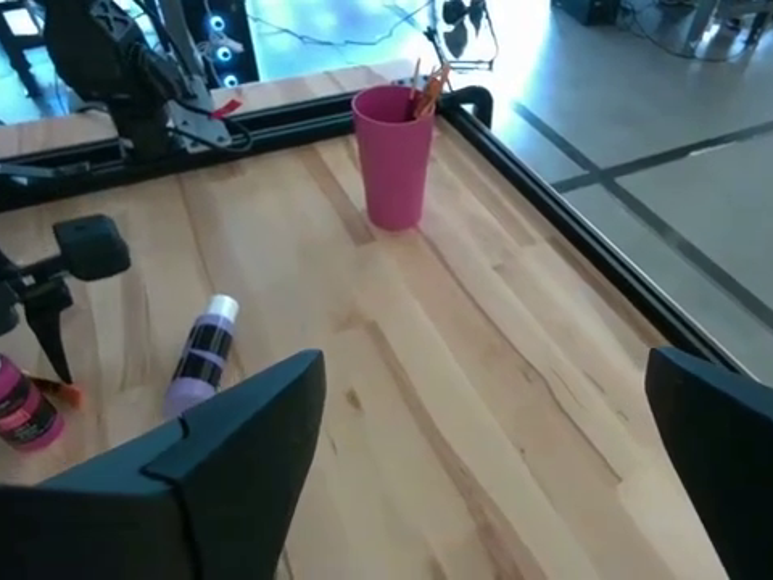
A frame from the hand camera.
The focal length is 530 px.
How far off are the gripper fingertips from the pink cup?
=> Around 16 inches.
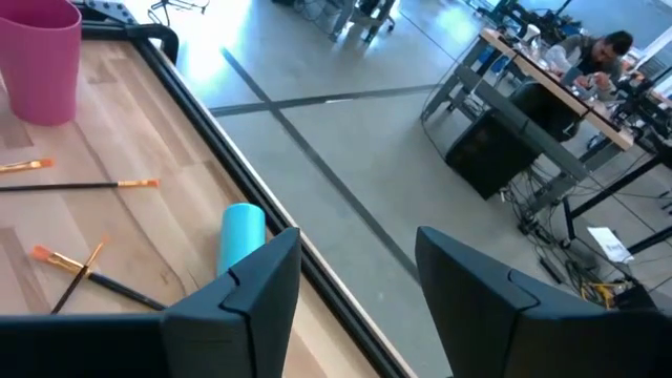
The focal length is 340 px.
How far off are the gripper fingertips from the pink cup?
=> Around 17 inches.
